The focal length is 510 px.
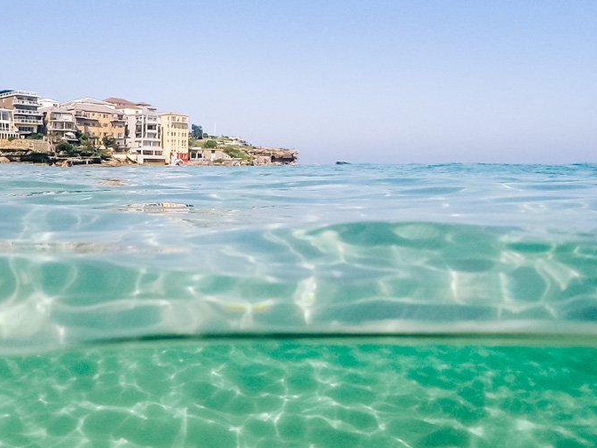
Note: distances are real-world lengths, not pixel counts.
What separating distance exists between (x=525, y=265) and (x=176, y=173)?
2256cm

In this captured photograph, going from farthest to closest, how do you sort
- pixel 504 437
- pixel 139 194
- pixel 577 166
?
pixel 577 166 > pixel 139 194 > pixel 504 437

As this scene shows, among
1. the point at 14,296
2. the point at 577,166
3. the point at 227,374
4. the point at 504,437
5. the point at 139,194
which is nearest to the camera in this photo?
the point at 504,437

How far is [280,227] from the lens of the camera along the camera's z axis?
7.56 meters

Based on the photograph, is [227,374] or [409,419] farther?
[227,374]

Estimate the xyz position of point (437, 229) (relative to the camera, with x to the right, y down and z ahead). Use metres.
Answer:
(1.97, 0.08, 7.53)

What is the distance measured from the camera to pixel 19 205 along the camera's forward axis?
361 inches

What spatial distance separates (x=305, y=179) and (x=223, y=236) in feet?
35.6

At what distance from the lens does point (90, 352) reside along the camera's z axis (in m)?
5.70

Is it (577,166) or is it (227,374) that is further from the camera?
(577,166)

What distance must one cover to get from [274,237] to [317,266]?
79 cm

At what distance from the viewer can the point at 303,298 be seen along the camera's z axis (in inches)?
262

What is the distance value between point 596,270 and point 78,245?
7001 mm

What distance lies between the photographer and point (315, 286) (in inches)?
265

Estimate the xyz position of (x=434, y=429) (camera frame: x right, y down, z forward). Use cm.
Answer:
(102, 157, 399)

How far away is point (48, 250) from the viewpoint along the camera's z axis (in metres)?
6.43

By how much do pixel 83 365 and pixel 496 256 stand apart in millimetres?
5535

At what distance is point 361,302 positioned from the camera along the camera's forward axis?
675cm

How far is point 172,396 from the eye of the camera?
438cm

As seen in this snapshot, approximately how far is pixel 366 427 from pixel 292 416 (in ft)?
1.93

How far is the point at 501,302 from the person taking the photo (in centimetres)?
712

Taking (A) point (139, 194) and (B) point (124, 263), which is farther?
(A) point (139, 194)

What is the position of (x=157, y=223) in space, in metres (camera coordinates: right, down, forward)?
(-2.34, -0.01, 8.19)
